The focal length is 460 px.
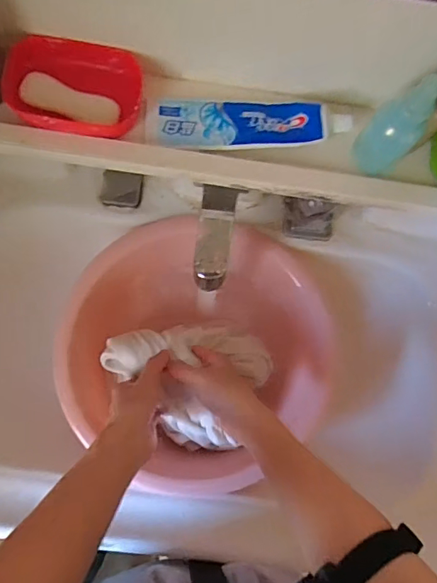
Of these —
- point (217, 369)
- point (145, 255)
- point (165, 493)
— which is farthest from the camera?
point (145, 255)

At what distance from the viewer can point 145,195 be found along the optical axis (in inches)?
22.68

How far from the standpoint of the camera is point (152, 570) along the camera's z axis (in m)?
0.456

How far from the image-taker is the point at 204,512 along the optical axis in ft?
1.777

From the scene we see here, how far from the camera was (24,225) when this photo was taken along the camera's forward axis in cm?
59.7

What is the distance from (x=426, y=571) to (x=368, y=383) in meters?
0.302

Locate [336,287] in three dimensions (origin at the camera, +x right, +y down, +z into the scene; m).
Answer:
(0.153, -0.005, 0.599)

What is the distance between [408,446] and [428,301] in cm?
18.5

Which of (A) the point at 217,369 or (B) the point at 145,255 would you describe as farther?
(B) the point at 145,255

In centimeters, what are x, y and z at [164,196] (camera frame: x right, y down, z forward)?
(-6.8, -11.8, 57.9)

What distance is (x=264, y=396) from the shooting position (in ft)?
2.130

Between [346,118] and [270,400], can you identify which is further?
[270,400]

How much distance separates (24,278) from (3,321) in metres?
0.061

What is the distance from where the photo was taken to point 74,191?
0.583 meters

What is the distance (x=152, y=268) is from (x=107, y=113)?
23.6 centimetres

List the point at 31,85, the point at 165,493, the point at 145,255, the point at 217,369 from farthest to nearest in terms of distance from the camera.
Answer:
the point at 145,255 > the point at 165,493 > the point at 217,369 > the point at 31,85

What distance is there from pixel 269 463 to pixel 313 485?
53 mm

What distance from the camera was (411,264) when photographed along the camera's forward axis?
1.902ft

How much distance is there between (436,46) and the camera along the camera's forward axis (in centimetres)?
37.9

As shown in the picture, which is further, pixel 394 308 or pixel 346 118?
pixel 394 308

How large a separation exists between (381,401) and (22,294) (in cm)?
49.1

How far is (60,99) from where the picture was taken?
427 millimetres

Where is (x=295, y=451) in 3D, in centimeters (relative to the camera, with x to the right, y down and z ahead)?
(6.8, 14.1, 40.9)
